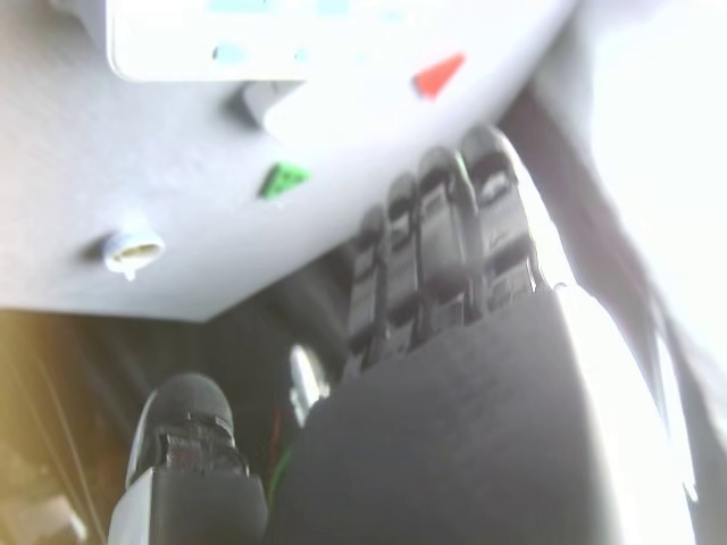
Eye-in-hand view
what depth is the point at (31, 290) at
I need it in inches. Measured from the camera, the point at (31, 290) is 11.8 in away.
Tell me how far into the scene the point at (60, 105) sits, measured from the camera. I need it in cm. In this image, the depth of the point at (60, 105) is roughly 17.5 cm.
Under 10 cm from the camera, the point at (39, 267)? No
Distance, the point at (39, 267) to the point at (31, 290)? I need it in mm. A straight line from the point at (39, 267) to the point at (31, 290) would be 38 mm long.
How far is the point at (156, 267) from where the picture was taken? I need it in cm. The camera is separated from the point at (156, 267) by 40.6 cm.
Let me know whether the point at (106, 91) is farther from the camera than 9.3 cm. Yes
